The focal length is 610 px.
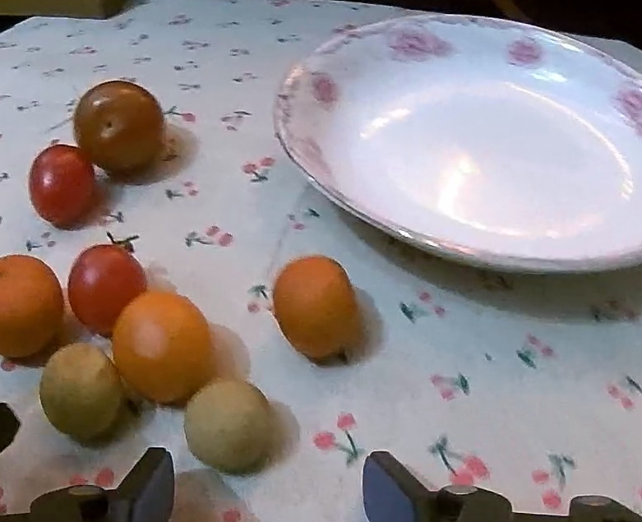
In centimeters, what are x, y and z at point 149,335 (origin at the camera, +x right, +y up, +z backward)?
(-5.0, -2.2, -17.3)

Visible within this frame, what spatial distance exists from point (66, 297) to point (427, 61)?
206mm

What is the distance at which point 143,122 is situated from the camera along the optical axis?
0.810ft

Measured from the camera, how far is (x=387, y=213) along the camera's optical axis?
231 mm

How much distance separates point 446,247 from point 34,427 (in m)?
0.14

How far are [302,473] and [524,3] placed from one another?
1.187ft

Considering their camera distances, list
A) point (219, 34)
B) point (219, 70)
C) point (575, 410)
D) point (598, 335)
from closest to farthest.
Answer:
point (575, 410) < point (598, 335) < point (219, 70) < point (219, 34)

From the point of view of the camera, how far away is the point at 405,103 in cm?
28.3

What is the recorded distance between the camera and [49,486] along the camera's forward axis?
0.16m

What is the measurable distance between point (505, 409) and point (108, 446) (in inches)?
4.80

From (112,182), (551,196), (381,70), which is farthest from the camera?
(381,70)

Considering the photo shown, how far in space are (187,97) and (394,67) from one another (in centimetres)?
10.8

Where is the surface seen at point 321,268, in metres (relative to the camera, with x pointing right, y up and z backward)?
(0.000, -0.002, -0.186)

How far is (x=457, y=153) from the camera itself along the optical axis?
0.852 feet

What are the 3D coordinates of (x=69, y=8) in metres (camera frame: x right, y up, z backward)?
(-0.184, 0.195, -0.405)

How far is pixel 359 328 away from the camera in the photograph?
0.662 feet

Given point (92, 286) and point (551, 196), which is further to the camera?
point (551, 196)

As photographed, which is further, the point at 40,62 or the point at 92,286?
the point at 40,62

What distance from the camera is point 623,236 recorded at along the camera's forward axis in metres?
0.21

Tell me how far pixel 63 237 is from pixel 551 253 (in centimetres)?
19.3

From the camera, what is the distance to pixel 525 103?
0.931 ft

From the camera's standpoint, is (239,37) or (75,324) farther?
(239,37)

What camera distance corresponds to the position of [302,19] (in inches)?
14.77
